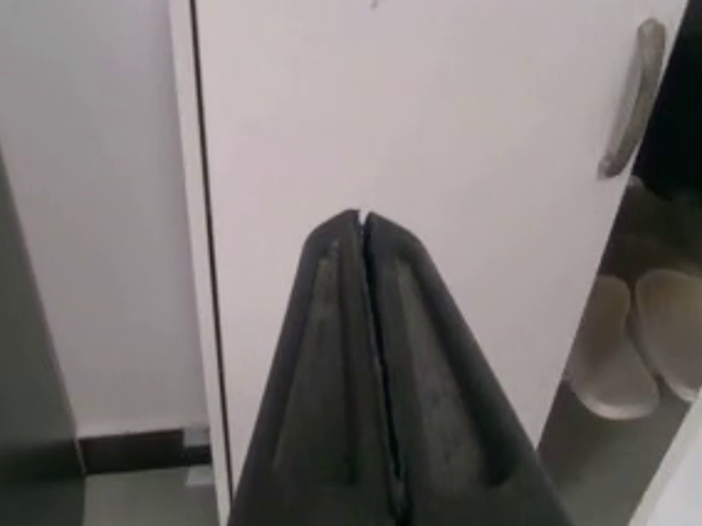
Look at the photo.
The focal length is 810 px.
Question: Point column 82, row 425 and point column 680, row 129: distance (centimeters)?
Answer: 70.6

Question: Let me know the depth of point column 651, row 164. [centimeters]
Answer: 55.0

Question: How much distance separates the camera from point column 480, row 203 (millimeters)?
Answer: 460

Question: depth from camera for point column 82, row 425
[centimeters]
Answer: 93.3

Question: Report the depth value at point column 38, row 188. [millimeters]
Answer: 713

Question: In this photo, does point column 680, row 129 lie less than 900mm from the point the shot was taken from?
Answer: yes

